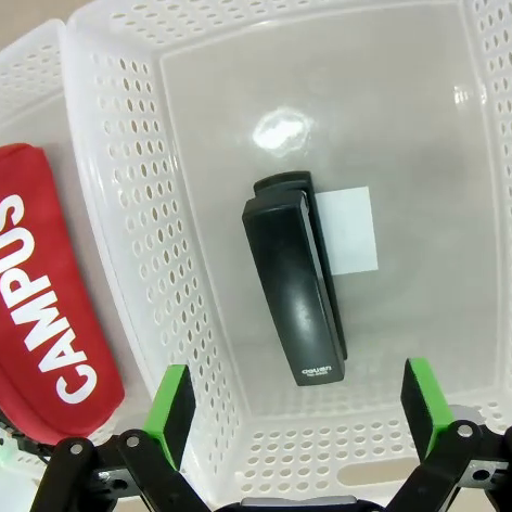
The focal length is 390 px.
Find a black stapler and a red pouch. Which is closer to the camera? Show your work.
Black stapler: at (294, 294), depth ≈ 19.0 cm
Red pouch: at (26, 307), depth ≈ 21.3 cm
Compare the depths: 19.0 < 21.3
Closer: black stapler
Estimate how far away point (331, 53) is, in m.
0.199
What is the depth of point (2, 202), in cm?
19.2
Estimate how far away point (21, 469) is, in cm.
24.2
